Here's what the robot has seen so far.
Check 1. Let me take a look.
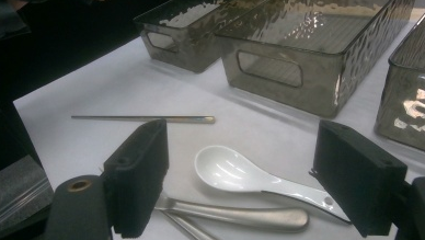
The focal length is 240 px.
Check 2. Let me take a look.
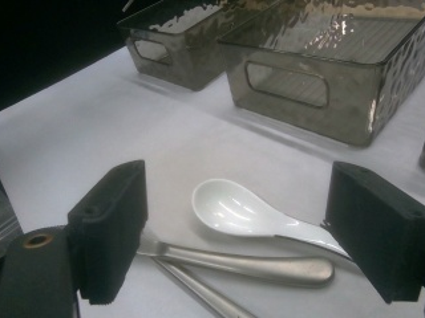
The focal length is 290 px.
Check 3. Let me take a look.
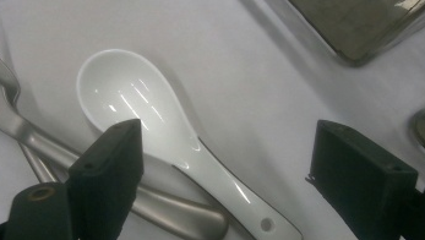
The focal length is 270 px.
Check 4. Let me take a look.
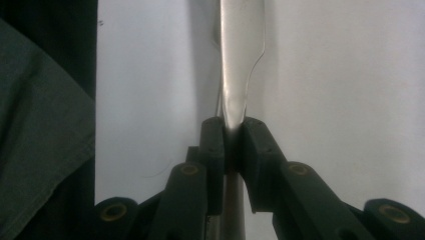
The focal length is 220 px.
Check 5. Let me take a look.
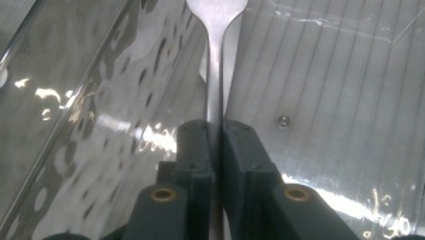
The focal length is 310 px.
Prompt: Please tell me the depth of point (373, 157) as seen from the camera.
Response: 0.173 m.

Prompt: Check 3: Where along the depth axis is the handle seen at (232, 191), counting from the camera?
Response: 0.122 m.

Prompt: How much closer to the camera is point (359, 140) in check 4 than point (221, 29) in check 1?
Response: 0.159 m.

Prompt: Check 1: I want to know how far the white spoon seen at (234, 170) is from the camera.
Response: 0.214 m.

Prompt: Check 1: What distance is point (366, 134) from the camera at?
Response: 0.221 m.

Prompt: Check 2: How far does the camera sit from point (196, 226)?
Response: 0.224 m.

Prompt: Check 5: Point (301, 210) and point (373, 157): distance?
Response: 0.128 m.

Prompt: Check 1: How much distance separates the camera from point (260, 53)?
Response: 0.251 m.

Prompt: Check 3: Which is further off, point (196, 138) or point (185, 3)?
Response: Point (185, 3).

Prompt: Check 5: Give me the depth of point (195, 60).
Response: 0.198 m.

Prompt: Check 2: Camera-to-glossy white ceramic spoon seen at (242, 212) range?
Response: 0.208 m.

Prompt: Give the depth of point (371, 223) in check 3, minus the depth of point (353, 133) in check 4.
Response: -0.062 m.

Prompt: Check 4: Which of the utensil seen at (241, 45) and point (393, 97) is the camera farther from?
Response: Point (393, 97).

